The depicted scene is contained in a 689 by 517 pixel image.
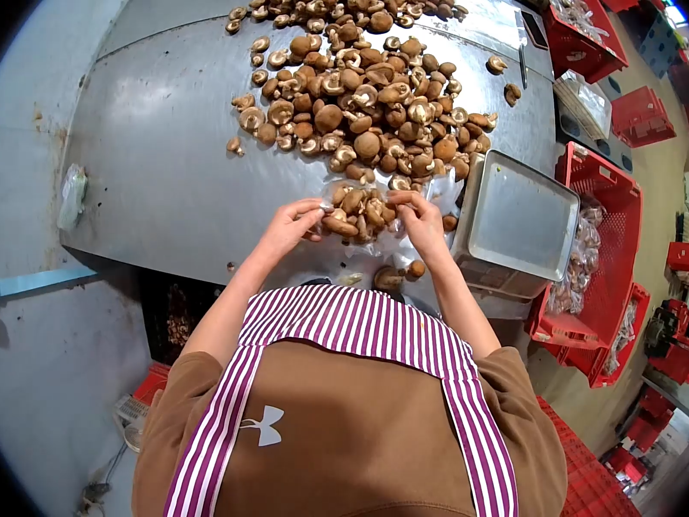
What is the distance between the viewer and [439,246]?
40.9 cm

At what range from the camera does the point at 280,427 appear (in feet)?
0.574

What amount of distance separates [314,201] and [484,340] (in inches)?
14.29

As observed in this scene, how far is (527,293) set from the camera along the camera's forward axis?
59.6cm

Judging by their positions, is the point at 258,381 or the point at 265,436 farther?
the point at 258,381

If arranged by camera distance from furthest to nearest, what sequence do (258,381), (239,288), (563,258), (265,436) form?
(563,258), (239,288), (258,381), (265,436)

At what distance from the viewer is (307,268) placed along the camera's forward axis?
61.8 cm

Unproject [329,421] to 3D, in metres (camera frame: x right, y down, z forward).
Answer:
(-0.013, 0.129, 0.181)

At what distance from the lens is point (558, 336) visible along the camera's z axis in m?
0.597

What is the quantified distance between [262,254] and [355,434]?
30.0cm

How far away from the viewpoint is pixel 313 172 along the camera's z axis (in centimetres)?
58.5

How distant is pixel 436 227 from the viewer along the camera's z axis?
413mm

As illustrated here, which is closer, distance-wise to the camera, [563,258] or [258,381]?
[258,381]

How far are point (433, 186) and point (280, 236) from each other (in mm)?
344

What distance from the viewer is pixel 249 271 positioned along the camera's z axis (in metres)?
0.391

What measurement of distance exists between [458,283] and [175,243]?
70.3cm

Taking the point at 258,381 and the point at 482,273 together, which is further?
the point at 482,273

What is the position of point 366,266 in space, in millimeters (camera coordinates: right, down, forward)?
(53, 19, 640)

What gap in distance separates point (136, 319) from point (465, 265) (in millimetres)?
1691

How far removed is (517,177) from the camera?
0.481m

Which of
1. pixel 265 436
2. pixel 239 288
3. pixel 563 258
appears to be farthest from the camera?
pixel 563 258

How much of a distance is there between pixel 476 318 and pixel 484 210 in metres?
0.238

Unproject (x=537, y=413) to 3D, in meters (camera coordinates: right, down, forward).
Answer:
(0.184, 0.151, 0.170)
